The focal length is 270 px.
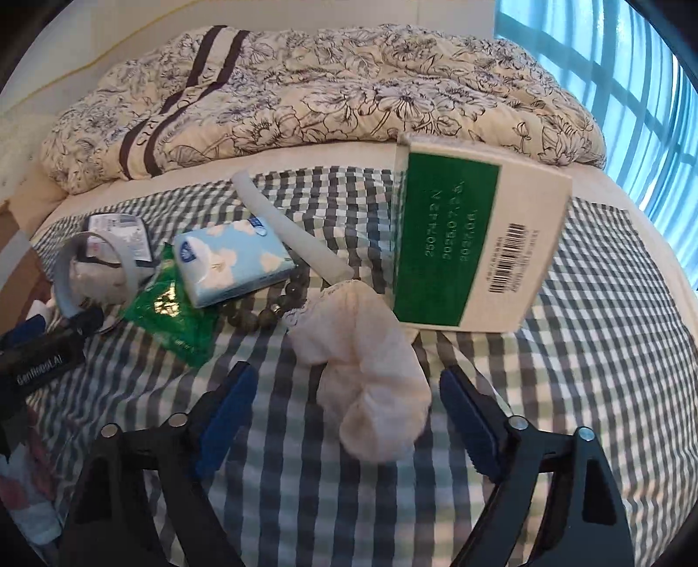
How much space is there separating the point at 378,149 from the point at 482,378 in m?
0.33

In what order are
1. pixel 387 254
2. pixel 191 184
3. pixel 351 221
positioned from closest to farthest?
pixel 387 254 < pixel 351 221 < pixel 191 184

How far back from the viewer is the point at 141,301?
0.447 feet

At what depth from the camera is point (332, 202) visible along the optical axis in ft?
0.80

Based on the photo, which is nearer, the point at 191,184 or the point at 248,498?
the point at 248,498

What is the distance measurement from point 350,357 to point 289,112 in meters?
0.37

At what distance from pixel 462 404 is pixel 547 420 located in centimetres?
8.1

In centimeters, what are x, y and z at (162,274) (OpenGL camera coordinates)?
(-12.5, 1.3, -15.0)

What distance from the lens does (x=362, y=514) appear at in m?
0.09

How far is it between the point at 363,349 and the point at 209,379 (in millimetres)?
90

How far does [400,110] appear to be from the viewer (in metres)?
0.31

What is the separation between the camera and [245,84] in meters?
0.50

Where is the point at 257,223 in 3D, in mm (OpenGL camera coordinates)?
(-66, 50, -184)

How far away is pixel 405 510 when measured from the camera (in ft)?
0.30

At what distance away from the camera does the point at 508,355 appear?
0.13 metres

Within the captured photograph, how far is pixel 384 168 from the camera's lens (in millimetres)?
294

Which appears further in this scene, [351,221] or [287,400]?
[351,221]

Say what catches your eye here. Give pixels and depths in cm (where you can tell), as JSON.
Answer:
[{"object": "green wrapper", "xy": [175, 314], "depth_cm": 14.3}, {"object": "blue tissue pack", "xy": [231, 266], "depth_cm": 15.4}, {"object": "white tube", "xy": [292, 231], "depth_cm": 21.0}, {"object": "cream rolled sock", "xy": [367, 371], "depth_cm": 10.7}, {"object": "window", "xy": [633, 70]}]
